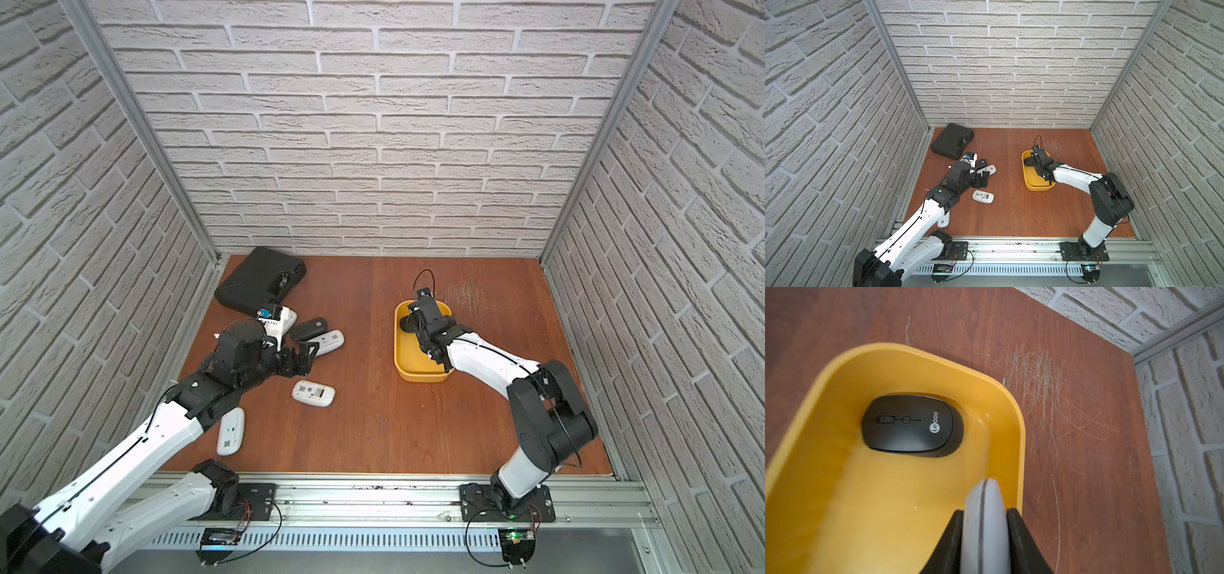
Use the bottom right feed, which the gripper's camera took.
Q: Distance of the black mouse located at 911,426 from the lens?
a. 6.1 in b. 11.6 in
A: a.
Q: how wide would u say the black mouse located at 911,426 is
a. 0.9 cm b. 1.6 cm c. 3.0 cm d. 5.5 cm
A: d.
